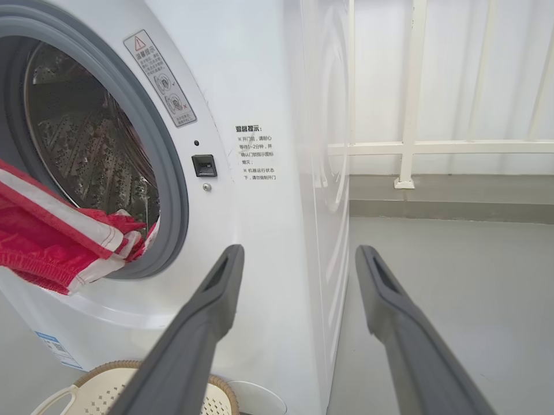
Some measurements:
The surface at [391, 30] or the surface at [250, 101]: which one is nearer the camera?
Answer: surface at [250, 101]
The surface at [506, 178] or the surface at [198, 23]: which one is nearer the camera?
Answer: surface at [198, 23]
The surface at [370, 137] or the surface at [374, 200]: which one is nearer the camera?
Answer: surface at [374, 200]
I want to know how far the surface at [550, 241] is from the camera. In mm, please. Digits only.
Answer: 807
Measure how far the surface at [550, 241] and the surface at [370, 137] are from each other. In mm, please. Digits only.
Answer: 741
